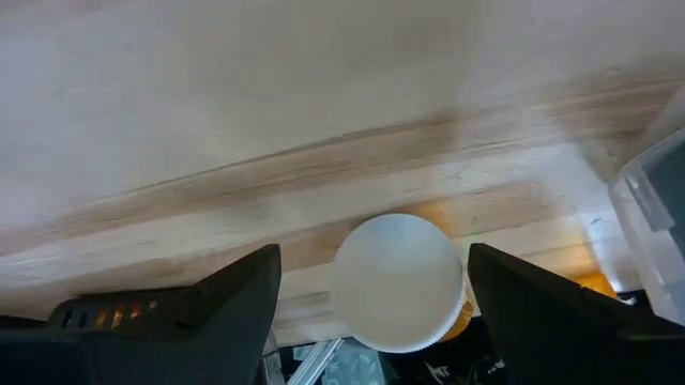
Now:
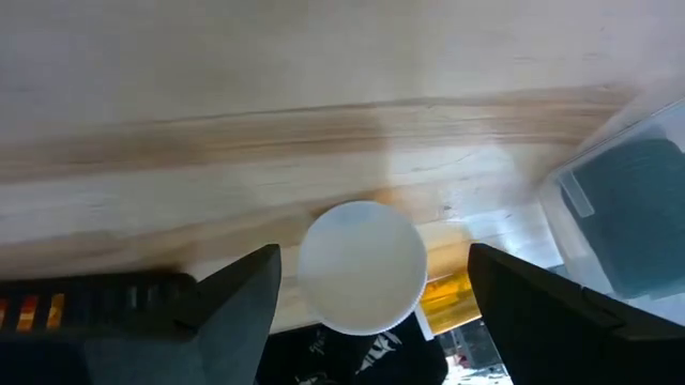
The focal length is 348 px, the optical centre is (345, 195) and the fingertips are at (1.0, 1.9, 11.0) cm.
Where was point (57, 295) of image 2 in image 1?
[152, 302]
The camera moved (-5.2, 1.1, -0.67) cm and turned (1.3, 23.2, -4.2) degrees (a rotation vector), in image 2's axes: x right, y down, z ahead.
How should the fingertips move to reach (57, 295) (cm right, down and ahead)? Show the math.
Same point in image 1: (152, 302)
Lens distortion: small
With the camera's turn undone = (152, 302) rotated by (-1.3, -23.2, 4.2) degrees = (-121, 332)
Disparity in x = -121 - 57 = -178 px
Pixels from centre = -121 - 345 = -466 px
Depth = (focal length · move right - pixels from centre · move ahead) / disparity = (348 · (-5.2) - (-466) · (-0.67)) / (-178) = (-1809.6 - 312.22) / (-178) = -2121.82 / (-178) = 11.9 cm
Right of the camera ≈ -10.0 cm
Down from the camera ≈ 3.5 cm
From the fingertips = (right, down, depth) - fingertips = (-10.0, 3.5, 11.9) - (1.0, 1.9, 11.0) = (-11.0, 1.6, 0.9) cm
If I closed now, would that point be between the fingertips? no
